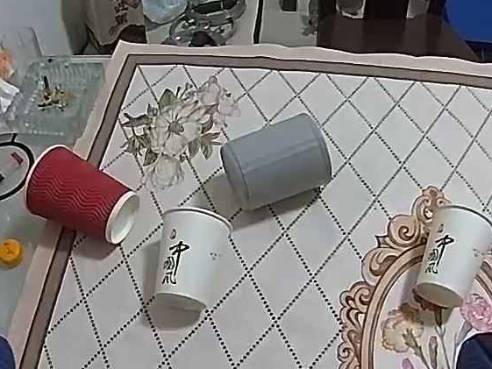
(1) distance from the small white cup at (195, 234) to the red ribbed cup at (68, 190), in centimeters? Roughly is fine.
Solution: Approx. 15 centimeters
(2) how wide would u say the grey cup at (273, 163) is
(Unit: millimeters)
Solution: Approx. 78 millimeters
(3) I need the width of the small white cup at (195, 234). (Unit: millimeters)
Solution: Approx. 57 millimeters
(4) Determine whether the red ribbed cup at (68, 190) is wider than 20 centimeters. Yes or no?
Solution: No
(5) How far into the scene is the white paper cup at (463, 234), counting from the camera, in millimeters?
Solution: Approx. 506 millimeters
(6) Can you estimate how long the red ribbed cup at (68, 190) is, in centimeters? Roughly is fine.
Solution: Approx. 13 centimeters
